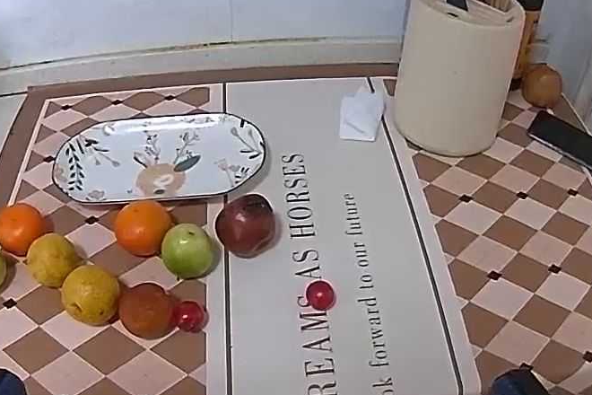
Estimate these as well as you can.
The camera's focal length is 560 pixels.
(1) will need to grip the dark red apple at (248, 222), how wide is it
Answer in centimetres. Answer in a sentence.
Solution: Edge to edge, the dark red apple at (248, 222) spans 6.6 cm.
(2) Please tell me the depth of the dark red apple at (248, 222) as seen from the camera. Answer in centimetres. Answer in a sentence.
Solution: Seen from the camera, the dark red apple at (248, 222) lies at a depth of 58.9 cm.
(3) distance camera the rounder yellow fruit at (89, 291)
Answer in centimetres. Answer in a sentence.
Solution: Relative to the camera, the rounder yellow fruit at (89, 291) sits at a depth of 53.5 cm.
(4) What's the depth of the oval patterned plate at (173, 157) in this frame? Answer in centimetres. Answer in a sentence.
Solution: The oval patterned plate at (173, 157) appears at a camera distance of 72.7 cm.
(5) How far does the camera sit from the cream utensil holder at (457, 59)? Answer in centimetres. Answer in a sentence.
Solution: The camera is separated from the cream utensil holder at (457, 59) by 61.9 cm.
